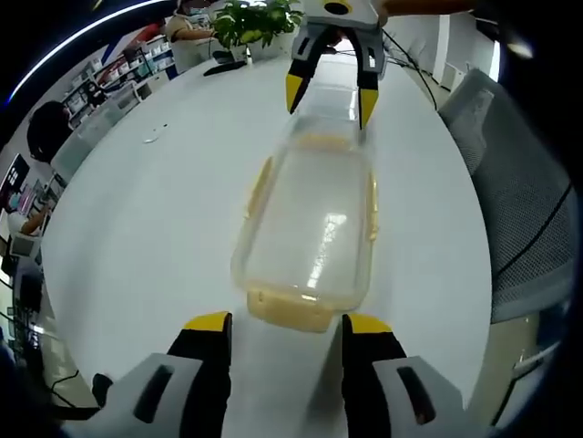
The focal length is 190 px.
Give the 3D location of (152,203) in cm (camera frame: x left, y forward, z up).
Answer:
(17.9, 20.5, 2.8)

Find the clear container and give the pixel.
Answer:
(310, 228)

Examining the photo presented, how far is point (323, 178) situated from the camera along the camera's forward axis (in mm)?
193

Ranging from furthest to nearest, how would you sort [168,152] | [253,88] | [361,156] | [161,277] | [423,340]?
[253,88]
[168,152]
[361,156]
[161,277]
[423,340]

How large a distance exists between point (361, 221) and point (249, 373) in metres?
0.159

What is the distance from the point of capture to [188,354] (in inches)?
2.39

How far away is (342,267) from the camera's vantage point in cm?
14.7

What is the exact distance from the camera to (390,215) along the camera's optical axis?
0.166 metres

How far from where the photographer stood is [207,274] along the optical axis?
0.154 meters

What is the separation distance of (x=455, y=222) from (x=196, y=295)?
0.888 ft

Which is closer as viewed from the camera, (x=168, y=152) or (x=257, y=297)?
(x=257, y=297)

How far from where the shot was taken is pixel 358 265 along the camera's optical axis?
14.6 centimetres

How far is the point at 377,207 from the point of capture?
0.561 feet

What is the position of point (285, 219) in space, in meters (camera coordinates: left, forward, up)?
(0.004, 0.173, 0.005)

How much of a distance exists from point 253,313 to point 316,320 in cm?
4.7

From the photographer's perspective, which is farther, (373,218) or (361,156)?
(361,156)

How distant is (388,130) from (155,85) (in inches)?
130.25

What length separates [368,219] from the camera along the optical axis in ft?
0.541
